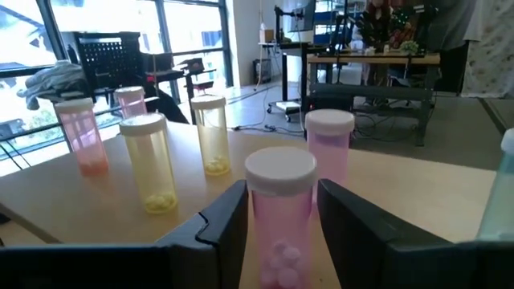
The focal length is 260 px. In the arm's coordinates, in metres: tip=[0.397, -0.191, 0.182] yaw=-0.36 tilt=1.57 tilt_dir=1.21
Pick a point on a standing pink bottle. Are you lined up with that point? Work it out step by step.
Standing pink bottle: pixel (279, 221)
Going straight down, the gripper lands at: (291, 272)
Gap right in the picture ~ -0.005 m
Gap up in the picture ~ -0.019 m (measured in the arm's xy plane; from this camera angle, the point appears above the landing spot)
Picture right, in the arm's axes = (cos(yaw), sin(yaw)) = (cos(-0.36), sin(-0.36)) = (0.936, -0.352)
Picture up, in the arm's axes = (-sin(yaw), cos(yaw)) = (0.352, 0.936)
Move = gap right * picture right + gap up * picture up = -0.005 * (0.936, -0.352) + (-0.019) * (0.352, 0.936) = (-0.011, -0.016) m
Goal = tip + move = (0.397, -0.191) + (-0.011, -0.016) = (0.386, -0.207) m
Distance to move = sqrt((-0.011)**2 + (-0.016)**2) = 0.019 m
Lined up (within 0.02 m)? 0.019 < 0.02, so yes
